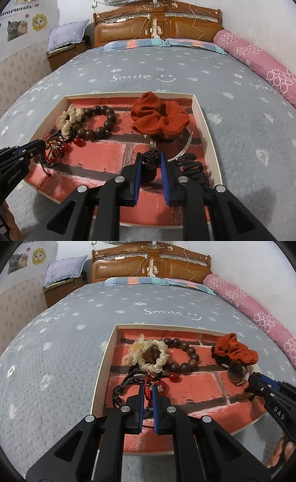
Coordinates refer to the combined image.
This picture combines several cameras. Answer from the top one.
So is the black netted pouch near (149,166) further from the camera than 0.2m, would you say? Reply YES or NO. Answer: NO.
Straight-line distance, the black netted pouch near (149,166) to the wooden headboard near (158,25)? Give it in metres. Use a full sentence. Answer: As the crow flies, the black netted pouch near (149,166) to the wooden headboard near (158,25) is 1.671m.
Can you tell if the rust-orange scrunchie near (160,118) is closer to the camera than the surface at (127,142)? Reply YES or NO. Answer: YES.
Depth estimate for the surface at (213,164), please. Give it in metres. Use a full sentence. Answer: The surface at (213,164) sits 0.139m from the camera.
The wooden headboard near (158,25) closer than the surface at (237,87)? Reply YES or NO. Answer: NO.
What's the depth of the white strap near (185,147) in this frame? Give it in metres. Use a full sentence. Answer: The range from the camera to the white strap near (185,147) is 0.167m.
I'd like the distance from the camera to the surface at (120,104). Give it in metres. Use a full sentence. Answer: The depth of the surface at (120,104) is 0.284m.
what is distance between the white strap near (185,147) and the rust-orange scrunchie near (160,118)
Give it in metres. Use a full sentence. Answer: From the white strap near (185,147) to the rust-orange scrunchie near (160,118) it is 0.059m.
